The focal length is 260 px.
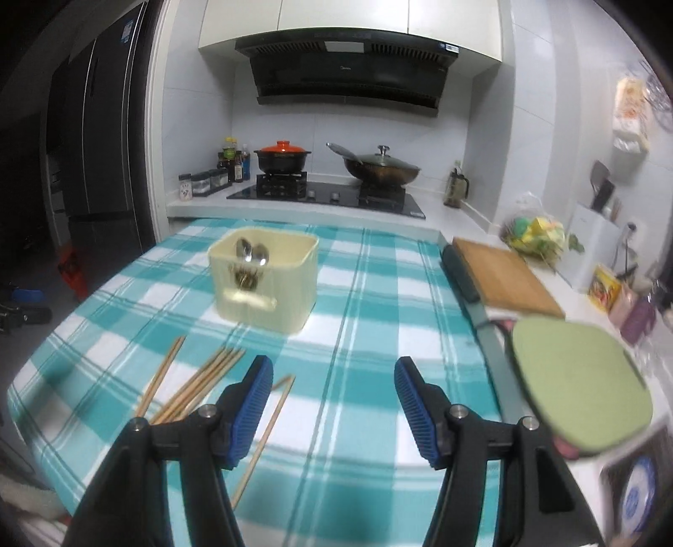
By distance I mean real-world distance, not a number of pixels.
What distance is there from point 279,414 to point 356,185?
118.9cm

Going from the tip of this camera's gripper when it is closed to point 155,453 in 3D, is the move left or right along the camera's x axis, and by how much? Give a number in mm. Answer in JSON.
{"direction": "left", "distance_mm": 60}

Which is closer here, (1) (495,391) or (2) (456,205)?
(1) (495,391)

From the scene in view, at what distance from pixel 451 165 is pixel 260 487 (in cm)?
141.6

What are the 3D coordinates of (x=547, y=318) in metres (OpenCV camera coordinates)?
(0.402, 0.051, 0.358)

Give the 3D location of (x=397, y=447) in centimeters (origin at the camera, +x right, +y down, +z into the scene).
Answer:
(7.6, 18.2, 25.6)

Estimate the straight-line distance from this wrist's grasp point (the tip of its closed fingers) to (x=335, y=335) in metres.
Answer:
0.29

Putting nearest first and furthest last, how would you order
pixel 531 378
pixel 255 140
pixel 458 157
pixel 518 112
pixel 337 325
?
pixel 531 378, pixel 337 325, pixel 518 112, pixel 458 157, pixel 255 140

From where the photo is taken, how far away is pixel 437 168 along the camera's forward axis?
1137 millimetres

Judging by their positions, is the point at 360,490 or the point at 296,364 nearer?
the point at 360,490

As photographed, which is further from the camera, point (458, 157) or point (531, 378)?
point (458, 157)

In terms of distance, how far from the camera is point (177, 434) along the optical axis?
0.07m

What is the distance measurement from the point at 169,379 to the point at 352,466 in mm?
270

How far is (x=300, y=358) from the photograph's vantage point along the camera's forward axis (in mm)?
368

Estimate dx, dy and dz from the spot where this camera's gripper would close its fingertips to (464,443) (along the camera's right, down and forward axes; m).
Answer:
(0.038, 0.008, -0.070)

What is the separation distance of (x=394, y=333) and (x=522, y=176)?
774 millimetres

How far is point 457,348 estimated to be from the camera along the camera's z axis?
1.309 feet

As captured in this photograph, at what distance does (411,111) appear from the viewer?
1.00 meters

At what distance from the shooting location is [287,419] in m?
0.28

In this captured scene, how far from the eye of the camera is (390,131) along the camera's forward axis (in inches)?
42.57

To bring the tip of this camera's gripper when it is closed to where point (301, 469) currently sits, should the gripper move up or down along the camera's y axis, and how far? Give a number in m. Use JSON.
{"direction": "down", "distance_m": 0.154}

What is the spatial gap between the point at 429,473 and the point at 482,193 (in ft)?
3.35

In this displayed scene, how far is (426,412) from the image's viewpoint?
0.08m

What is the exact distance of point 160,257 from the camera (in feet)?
1.96

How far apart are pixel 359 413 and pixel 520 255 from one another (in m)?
0.72

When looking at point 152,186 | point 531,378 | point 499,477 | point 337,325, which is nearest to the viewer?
point 499,477

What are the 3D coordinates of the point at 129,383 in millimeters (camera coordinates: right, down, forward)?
(-299, 136, 276)
